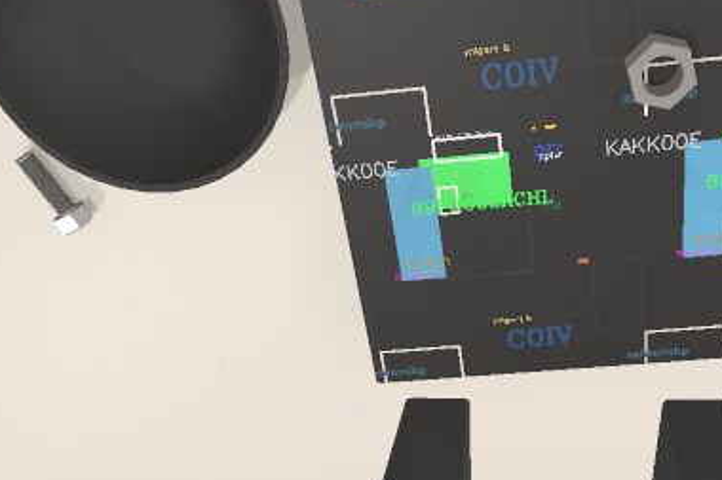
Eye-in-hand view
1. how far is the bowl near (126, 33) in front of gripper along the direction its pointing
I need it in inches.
8.9 inches.
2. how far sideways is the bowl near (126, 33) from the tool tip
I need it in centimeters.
Left 13.4 centimeters.
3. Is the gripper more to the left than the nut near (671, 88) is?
Yes.
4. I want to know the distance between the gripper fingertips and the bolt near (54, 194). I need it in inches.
11.4 inches.
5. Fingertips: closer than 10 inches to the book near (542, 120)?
Yes.
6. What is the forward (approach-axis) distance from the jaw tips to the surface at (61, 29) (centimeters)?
22.4 centimeters.
